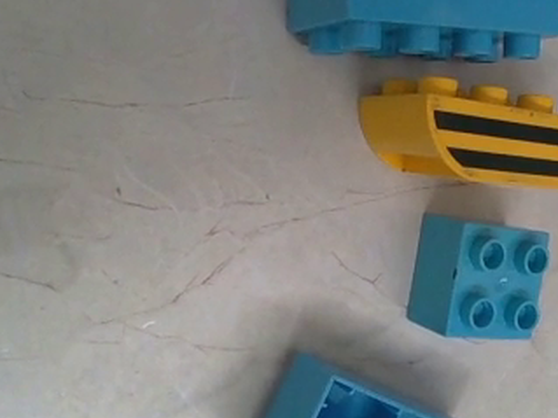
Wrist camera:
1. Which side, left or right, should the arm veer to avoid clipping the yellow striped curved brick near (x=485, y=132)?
Left.
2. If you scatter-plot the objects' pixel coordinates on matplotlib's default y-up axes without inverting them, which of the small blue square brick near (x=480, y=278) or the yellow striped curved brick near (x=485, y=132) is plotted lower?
The yellow striped curved brick.
